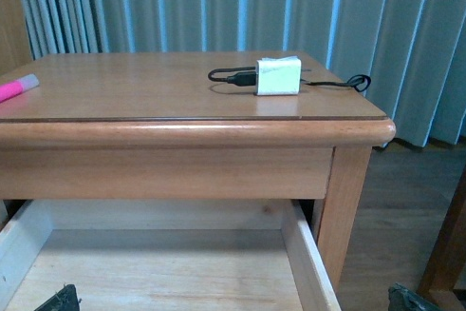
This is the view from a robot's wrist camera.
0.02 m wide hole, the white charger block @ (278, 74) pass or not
Nope.
